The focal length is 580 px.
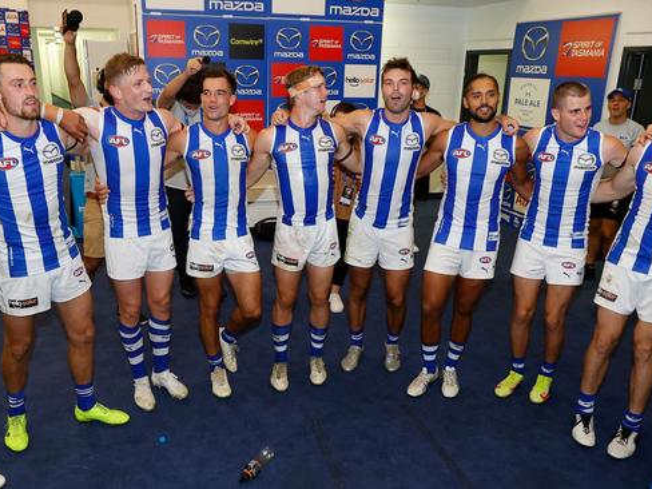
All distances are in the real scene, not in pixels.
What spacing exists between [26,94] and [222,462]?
6.90ft

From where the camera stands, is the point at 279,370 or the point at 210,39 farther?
the point at 210,39

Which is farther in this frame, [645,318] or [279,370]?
[279,370]

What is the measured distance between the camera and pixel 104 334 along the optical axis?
452 cm

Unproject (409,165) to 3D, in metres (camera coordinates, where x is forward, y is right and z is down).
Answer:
(3.58, 0.50, -0.48)

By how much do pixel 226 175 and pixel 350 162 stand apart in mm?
842

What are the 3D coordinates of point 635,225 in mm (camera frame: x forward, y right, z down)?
(3158, 1611, -101)

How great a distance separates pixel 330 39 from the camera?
741cm

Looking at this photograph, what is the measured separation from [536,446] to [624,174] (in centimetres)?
160

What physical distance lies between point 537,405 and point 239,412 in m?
1.90

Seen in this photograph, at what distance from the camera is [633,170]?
3227 mm

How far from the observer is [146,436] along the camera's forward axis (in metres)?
3.29

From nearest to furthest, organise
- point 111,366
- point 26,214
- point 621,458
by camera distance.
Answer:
1. point 26,214
2. point 621,458
3. point 111,366

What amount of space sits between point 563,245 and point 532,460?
122cm

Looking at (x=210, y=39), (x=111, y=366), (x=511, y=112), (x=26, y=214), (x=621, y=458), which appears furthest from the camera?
(x=511, y=112)

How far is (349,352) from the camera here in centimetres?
418

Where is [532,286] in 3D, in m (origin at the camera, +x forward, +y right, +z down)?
(3.58, 1.23, 0.25)

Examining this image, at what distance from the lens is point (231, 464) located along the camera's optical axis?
10.1 ft

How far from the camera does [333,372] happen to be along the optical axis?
162 inches

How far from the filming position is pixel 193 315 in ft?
16.2

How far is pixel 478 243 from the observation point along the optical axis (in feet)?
11.5

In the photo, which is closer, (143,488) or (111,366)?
(143,488)

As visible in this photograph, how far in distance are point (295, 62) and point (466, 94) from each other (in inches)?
172
